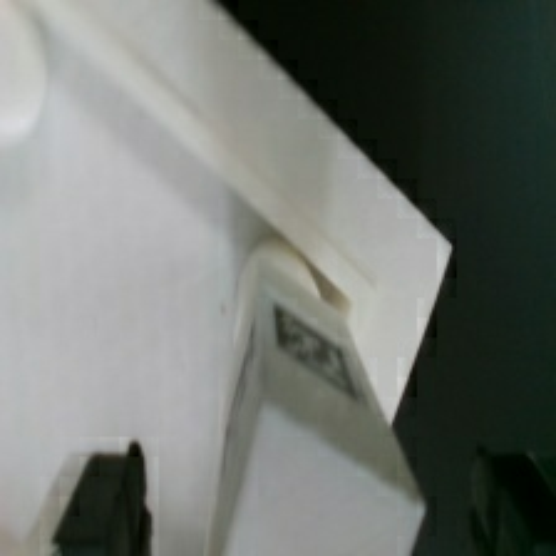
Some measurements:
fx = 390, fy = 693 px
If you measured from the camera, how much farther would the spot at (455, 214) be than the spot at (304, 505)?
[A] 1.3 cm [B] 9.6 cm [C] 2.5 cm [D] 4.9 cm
[B] 9.6 cm
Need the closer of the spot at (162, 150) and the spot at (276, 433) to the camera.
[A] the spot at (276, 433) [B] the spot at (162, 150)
[A] the spot at (276, 433)
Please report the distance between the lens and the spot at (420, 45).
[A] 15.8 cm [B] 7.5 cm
[A] 15.8 cm
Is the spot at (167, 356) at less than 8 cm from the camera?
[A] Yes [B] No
[B] No
